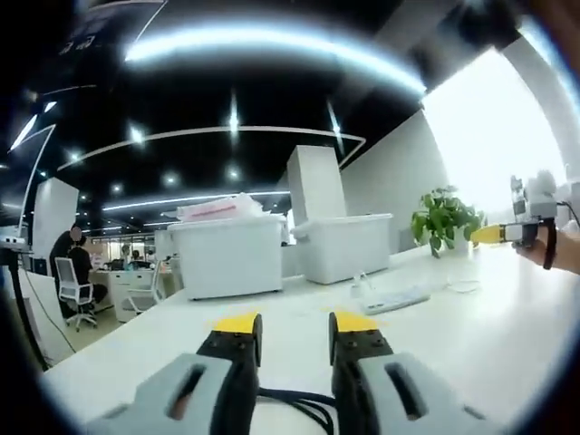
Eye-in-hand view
does the point at [170, 279] sit closer to the lens than the point at [152, 167] does
Write 1 for yes and 0 for no. Answer: 1
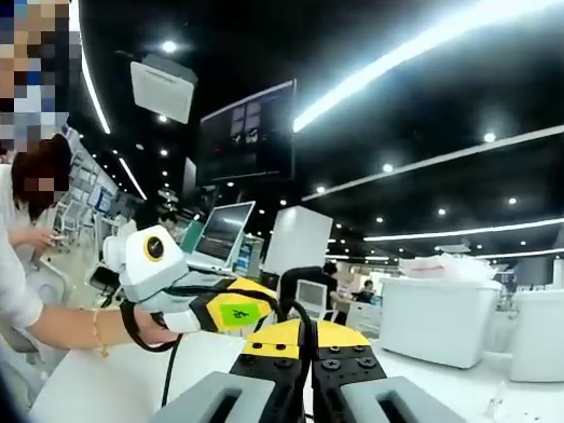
does the point at [205, 297] sit closer to the lens than the point at [205, 365] does
Write 1 for yes and 0 for no. Answer: 1
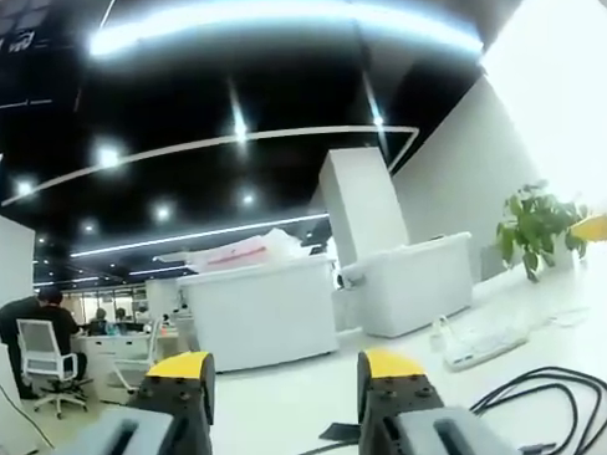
does the point at [421, 73] sit closer to the lens than the point at [449, 36] does
Write 1 for yes and 0 for no. Answer: 0
